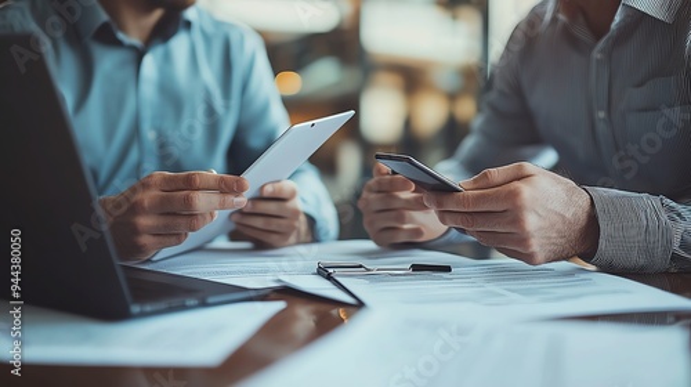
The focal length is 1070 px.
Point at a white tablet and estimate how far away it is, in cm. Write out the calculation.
Position in the image: (268, 172)
Edge pixels: (151, 259), (353, 111)
Span in pixels = √((353 - 151)² + (259 - 111)²) = 250 px
Physical span ≈ 25.9 cm
Distance from the camera = focal length · physical span / span in pixels = 1070 · 25.9 / 250 = 110.9 cm
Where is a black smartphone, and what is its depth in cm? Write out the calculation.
Position in the image: (418, 173)
Edge pixels: (375, 154), (460, 191)
Span in pixels = √((460 - 375)² + (191 - 154)²) = 93 px
Physical span ≈ 8.5 cm
Distance from the camera = focal length · physical span / span in pixels = 1070 · 8.5 / 93 = 97.8 cm
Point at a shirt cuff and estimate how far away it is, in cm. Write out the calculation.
Position in the image: (630, 231)
Edge pixels: (596, 187), (658, 271)
Span in pixels = √((658 - 596)² + (271 - 187)²) = 104 px
Physical span ≈ 10.2 cm
Distance from the camera = focal length · physical span / span in pixels = 1070 · 10.2 / 104 = 104.9 cm
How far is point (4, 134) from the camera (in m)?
0.801
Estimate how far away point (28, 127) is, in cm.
77.7
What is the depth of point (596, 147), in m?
1.395
